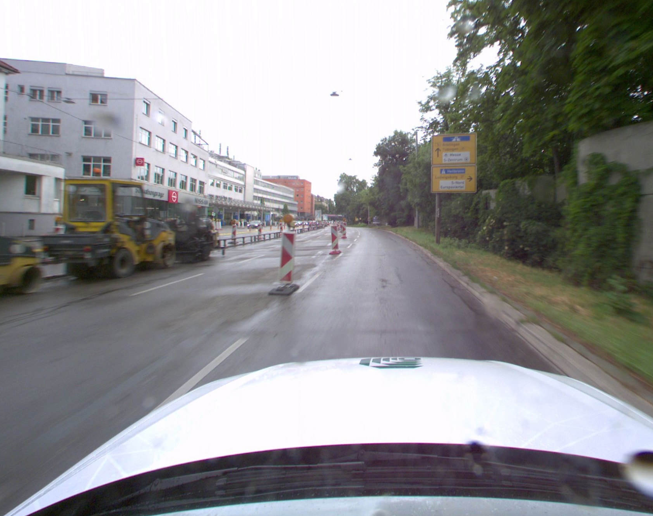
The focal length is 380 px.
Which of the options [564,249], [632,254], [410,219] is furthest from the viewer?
[410,219]

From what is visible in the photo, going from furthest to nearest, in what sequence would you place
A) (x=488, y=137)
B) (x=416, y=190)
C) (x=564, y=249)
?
(x=416, y=190) > (x=488, y=137) > (x=564, y=249)

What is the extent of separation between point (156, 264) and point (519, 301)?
36.3 ft

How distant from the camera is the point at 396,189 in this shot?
48.7 m

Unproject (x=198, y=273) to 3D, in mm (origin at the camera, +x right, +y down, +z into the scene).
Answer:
(-3606, 369, 11943)

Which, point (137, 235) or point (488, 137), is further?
point (488, 137)

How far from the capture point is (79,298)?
28.0 feet

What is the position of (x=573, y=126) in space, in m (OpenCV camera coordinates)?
(5.71, -2.97, 7.60)

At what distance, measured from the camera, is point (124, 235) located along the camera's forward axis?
1141 centimetres

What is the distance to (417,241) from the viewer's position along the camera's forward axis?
20.8 m

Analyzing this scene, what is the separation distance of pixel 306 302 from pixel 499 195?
45.2 ft

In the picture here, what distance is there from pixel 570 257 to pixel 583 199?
146 centimetres

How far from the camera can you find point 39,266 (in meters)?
9.58

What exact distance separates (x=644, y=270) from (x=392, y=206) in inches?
1950

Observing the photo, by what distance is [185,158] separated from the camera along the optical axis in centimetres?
6102

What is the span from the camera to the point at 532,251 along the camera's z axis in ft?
43.2

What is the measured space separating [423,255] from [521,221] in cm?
416

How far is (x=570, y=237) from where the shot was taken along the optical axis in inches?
333

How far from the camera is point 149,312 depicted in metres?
7.03

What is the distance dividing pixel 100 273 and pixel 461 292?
9396 mm

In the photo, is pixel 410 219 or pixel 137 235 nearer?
pixel 137 235

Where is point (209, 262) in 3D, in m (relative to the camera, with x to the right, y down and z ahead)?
(-4.25, 0.07, 15.24)

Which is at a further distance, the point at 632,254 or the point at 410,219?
the point at 410,219
